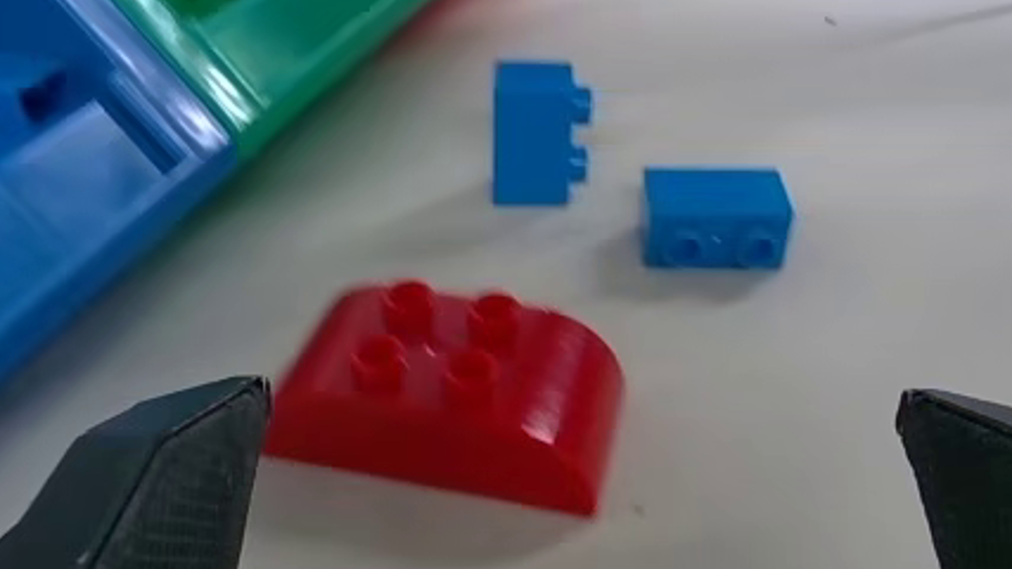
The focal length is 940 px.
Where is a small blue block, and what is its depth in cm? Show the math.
Pixel: (707, 216)
Edges: (646, 216), (793, 220)
Apparent span = √((793 − 646)² + (220 − 216)²) = 147 px
Actual span ≈ 3.1 cm
Depth = focal length × actual span ÷ apparent span = 940 × 3.1 ÷ 147 = 19.8 cm
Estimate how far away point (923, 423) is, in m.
0.099
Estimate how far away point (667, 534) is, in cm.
15.0
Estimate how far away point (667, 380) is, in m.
0.178
